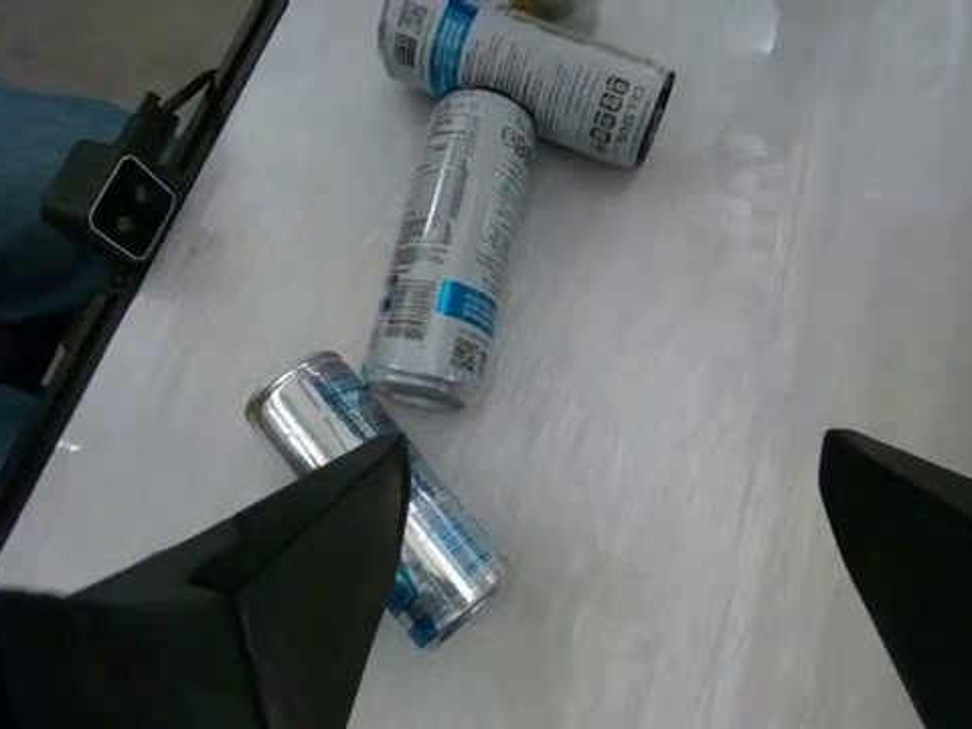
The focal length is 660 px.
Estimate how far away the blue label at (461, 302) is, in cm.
30.8
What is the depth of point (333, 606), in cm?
7.7
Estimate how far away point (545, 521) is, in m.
0.328
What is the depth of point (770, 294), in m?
0.365
